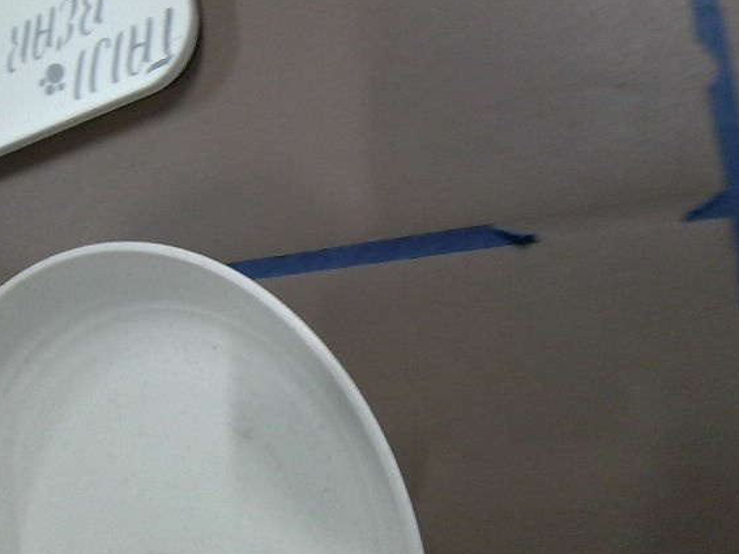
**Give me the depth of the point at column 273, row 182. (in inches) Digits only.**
11.4

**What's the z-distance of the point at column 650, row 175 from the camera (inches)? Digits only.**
8.9

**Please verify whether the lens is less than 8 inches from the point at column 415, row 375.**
No.

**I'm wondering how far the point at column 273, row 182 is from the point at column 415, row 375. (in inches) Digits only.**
4.5

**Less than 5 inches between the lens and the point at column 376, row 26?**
No.

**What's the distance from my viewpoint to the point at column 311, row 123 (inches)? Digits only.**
11.2

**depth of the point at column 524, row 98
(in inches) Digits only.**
9.7

